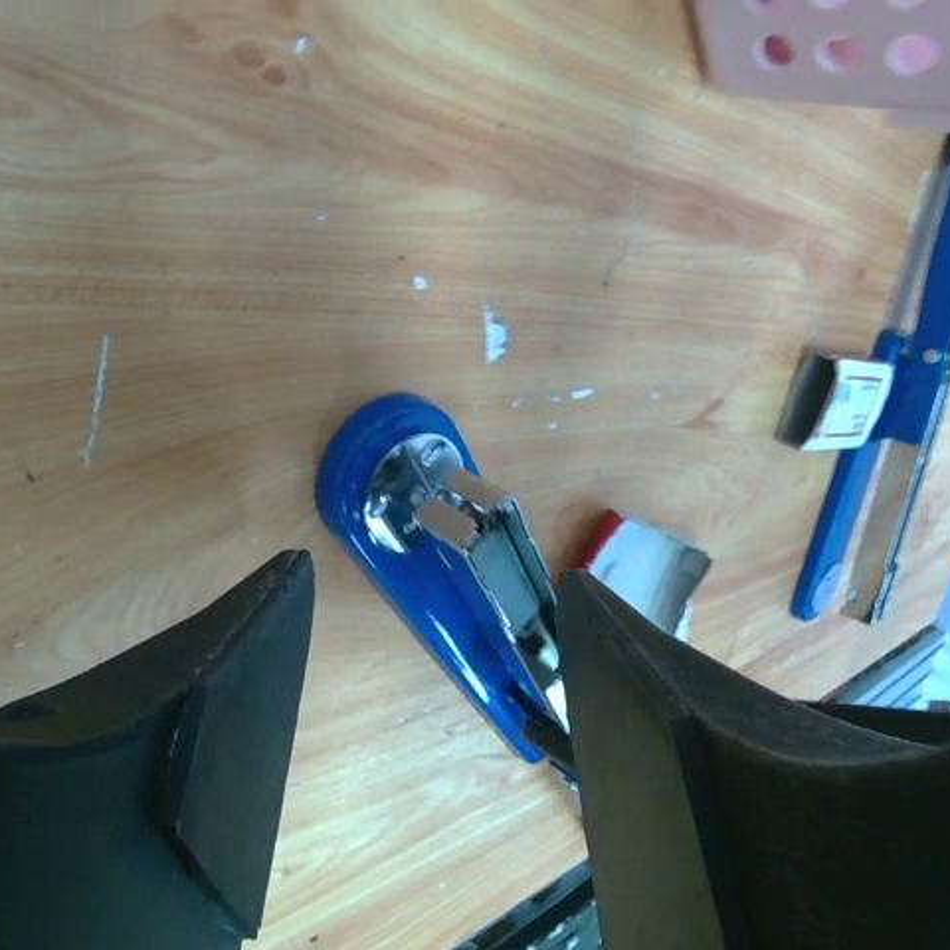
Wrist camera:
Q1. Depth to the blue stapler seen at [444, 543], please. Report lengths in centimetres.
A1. 17.5

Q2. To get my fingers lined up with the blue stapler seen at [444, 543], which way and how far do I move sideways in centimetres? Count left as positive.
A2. -0.2

